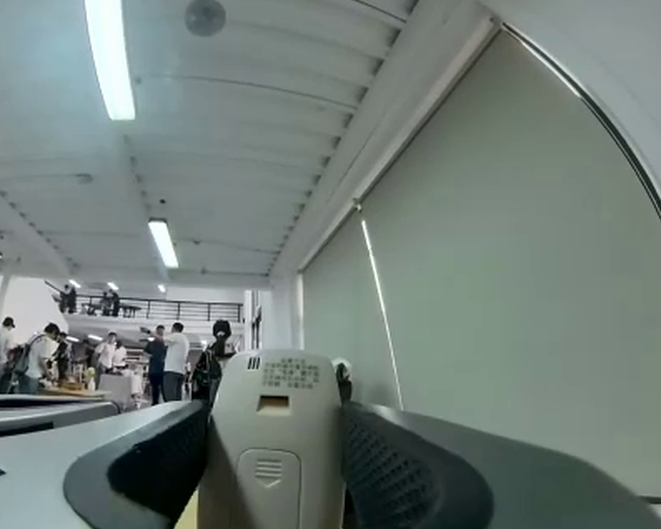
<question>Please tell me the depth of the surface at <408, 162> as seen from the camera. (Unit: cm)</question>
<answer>It's about 192.2 cm away.</answer>
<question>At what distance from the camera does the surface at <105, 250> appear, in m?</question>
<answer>That's 3.022 m.</answer>
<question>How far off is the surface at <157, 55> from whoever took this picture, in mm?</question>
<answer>1205 mm from the camera.</answer>
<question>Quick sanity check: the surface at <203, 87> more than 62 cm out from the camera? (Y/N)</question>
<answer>Y</answer>
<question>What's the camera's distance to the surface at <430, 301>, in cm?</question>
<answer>Roughly 170.1 cm.</answer>
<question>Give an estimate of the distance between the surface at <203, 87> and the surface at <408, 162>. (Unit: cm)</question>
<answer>Roughly 165.3 cm in a straight line.</answer>
